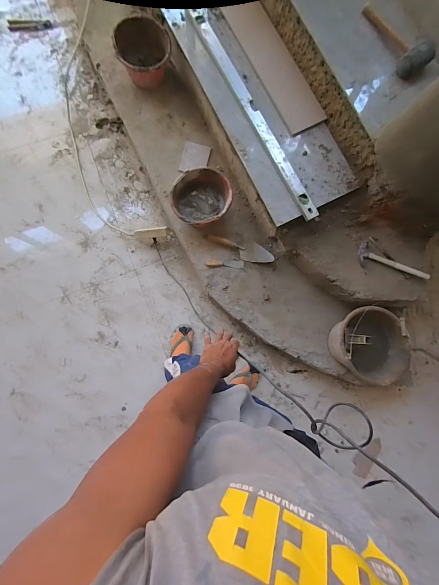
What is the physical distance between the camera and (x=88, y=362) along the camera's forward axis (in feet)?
4.416

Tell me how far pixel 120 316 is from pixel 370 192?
1.214m

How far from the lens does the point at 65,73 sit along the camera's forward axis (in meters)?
1.438

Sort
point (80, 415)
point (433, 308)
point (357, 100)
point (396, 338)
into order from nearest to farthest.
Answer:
point (357, 100) → point (396, 338) → point (80, 415) → point (433, 308)

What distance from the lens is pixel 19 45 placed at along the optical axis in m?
1.424

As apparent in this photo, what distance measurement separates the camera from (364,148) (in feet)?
3.321

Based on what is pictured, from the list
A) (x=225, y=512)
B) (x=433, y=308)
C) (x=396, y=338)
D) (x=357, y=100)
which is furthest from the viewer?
(x=433, y=308)

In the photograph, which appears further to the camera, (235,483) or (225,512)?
(235,483)

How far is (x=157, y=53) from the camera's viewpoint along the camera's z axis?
126.9cm

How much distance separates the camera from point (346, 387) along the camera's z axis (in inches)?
54.48

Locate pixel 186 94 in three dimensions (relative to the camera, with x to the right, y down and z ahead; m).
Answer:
(-0.150, -0.907, 1.296)

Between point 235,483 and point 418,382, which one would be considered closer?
point 235,483

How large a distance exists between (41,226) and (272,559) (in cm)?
160.4

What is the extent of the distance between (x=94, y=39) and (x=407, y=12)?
1250 millimetres

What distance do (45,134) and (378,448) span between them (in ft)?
7.326

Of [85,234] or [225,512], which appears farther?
[85,234]

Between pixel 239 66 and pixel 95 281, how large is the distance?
43.88 inches

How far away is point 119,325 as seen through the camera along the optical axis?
1.387m

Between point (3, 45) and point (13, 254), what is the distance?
3.465 feet

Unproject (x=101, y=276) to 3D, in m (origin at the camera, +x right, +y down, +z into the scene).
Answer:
(-0.584, -0.080, 1.401)

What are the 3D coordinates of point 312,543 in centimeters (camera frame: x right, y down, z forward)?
(6.4, 17.2, 19.4)

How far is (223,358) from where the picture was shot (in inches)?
25.88

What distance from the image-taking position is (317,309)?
1257 mm
